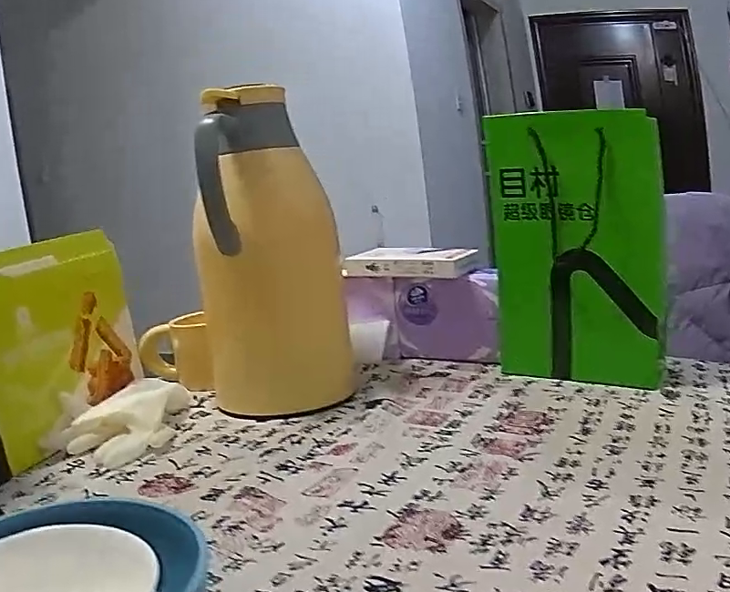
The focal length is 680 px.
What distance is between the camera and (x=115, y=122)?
3.685 m

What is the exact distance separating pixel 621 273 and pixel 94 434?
20.51 inches

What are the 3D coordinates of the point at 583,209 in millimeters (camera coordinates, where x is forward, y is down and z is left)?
(643, -93, -215)

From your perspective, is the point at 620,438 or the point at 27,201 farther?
the point at 27,201

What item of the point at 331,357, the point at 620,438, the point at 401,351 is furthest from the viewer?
the point at 401,351

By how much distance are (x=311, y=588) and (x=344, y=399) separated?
0.324 meters

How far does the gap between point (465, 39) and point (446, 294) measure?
320.3 centimetres

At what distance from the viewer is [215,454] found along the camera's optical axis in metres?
0.541

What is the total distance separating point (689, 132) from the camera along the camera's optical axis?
169.09 inches

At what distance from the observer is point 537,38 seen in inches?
183.94

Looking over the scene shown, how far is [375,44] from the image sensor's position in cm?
292.9

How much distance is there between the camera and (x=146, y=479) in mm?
498

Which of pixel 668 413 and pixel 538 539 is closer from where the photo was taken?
pixel 538 539

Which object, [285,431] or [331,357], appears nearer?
[285,431]

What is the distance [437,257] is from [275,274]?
0.215 m

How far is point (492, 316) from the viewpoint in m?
0.735

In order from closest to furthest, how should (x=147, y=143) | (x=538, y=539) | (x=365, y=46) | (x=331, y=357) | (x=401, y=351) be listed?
(x=538, y=539), (x=331, y=357), (x=401, y=351), (x=365, y=46), (x=147, y=143)

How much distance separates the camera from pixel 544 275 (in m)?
0.676

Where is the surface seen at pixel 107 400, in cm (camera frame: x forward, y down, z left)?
(61.5, 9.6, 24.7)

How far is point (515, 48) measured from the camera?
4432 mm

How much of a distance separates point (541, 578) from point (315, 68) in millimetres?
3022

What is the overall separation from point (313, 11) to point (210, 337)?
9.044 feet

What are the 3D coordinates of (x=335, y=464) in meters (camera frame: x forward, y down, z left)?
(0.505, 0.127, 0.021)
